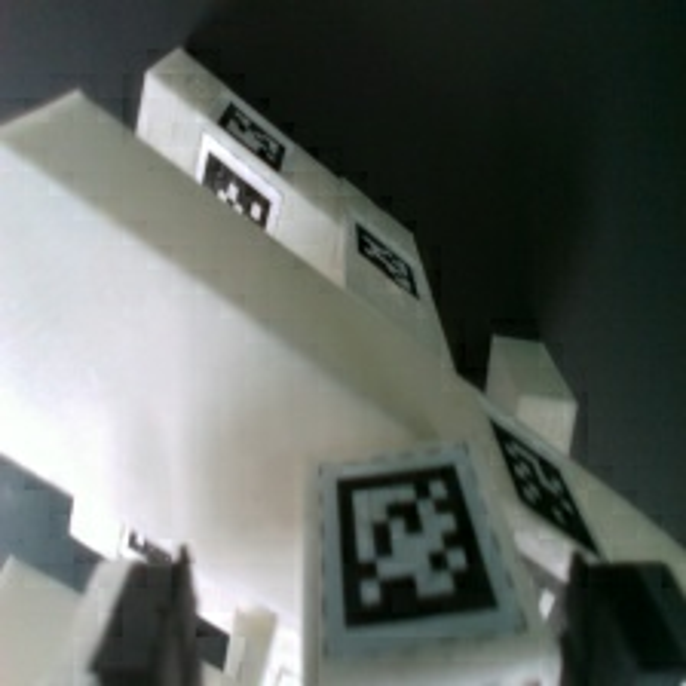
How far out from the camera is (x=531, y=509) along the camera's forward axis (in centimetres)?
9.6

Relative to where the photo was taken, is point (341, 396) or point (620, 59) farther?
point (620, 59)

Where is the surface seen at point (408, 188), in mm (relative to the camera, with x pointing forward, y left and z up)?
(178, -22, 31)

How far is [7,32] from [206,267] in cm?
12.8

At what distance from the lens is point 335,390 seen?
0.280 feet

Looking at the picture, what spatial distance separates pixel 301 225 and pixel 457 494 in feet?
0.287

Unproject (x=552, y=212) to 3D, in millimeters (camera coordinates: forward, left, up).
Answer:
(182, -77, 26)

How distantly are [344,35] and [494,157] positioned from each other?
6.0 cm

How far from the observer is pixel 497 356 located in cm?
18.5

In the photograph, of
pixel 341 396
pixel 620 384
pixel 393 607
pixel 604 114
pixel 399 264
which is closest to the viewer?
pixel 393 607

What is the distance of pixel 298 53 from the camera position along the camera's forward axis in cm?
16.6

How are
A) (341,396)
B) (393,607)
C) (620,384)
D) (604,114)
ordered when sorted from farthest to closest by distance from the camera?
(620,384) → (604,114) → (341,396) → (393,607)

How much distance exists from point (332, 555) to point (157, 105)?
10.5 centimetres

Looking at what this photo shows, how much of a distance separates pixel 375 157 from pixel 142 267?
10.9 cm

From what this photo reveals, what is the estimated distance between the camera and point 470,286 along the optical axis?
0.187 meters

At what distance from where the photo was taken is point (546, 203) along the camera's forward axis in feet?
0.595

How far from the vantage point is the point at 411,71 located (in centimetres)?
16.9

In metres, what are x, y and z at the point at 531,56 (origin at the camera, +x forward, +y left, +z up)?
(0.170, -0.064, 0.055)

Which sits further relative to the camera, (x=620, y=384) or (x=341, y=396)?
(x=620, y=384)

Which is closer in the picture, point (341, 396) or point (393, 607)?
point (393, 607)

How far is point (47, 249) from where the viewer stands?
0.259 ft

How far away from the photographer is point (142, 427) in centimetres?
8.6

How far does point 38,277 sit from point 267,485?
4.3 centimetres
